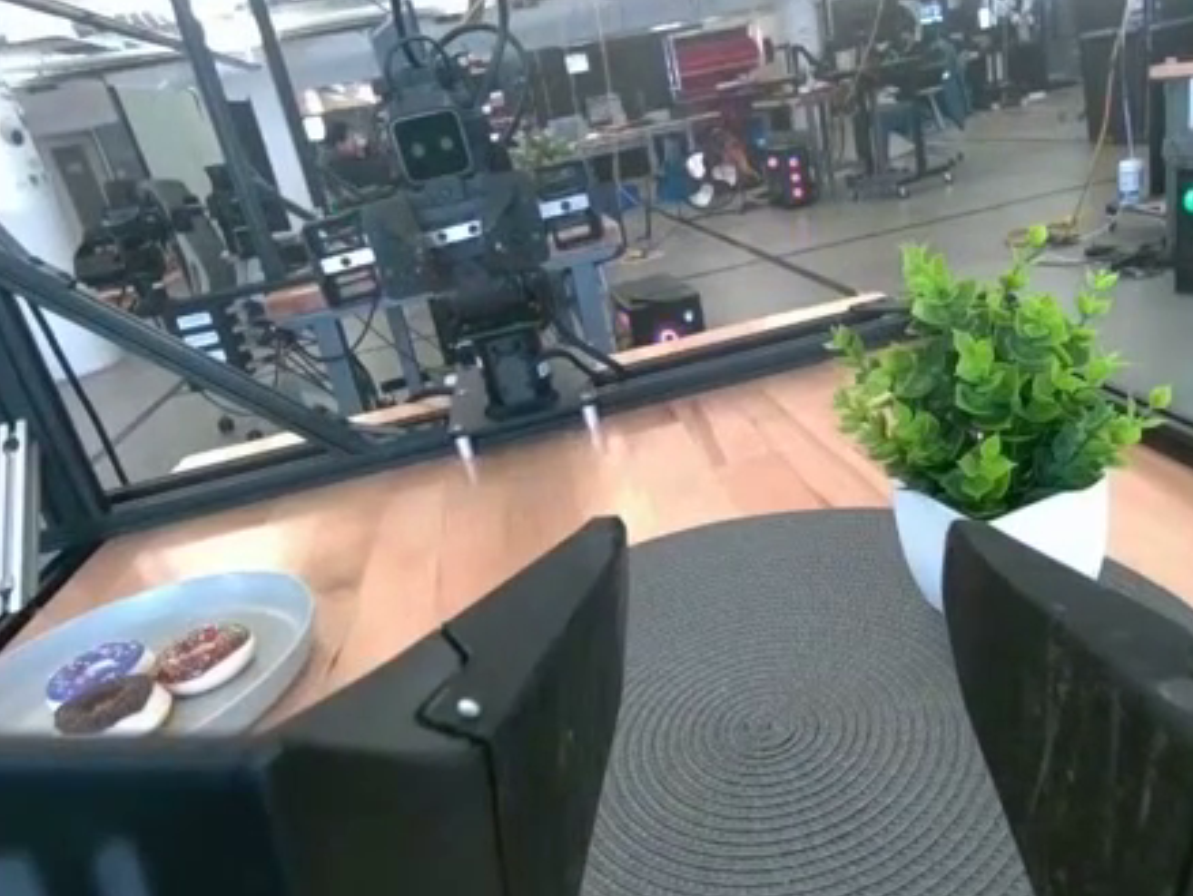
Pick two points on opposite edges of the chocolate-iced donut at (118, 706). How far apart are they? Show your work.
Physical span: about 5.0 cm
Opposite edges: (61, 705), (170, 705)
Span in pixels = 170 - 61 = 109 px
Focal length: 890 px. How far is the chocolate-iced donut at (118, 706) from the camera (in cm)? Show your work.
Distance from the camera = focal length * physical span / span in pixels = 890 * 5.0 / 109 = 40.8 cm
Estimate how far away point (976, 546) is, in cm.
9.8
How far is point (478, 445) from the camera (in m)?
0.737
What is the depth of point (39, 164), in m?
2.958
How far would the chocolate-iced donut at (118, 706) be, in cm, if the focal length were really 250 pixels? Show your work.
Distance from the camera = focal length * physical span / span in pixels = 250 * 5.0 / 109 = 11.5 cm
